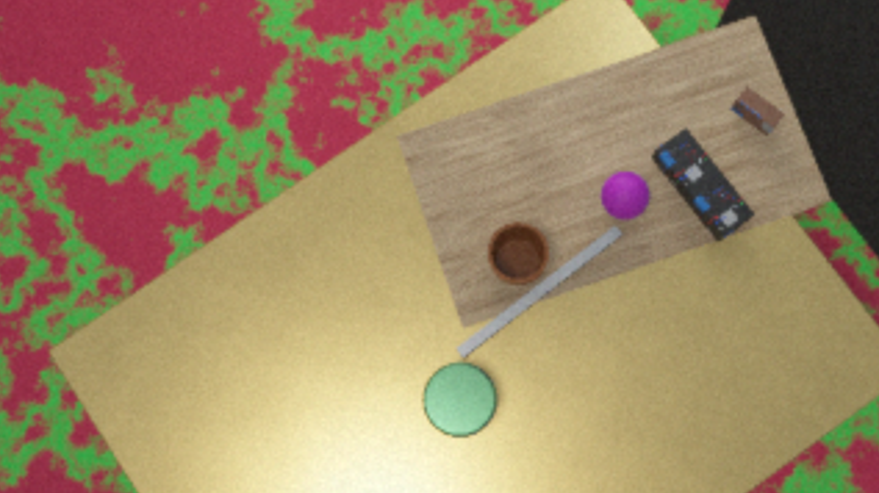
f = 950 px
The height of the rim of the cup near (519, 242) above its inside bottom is 0.05 meters.
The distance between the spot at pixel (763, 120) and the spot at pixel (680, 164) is 0.11 meters.
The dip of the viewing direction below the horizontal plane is 78 degrees.
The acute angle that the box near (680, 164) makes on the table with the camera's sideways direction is 54 degrees.
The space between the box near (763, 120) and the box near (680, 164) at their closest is 0.07 meters.
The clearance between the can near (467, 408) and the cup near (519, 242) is 0.10 meters.
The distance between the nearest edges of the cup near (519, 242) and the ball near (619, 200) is 0.08 meters.
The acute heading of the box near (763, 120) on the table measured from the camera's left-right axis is 40 degrees.
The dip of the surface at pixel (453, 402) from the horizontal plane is 0 degrees.
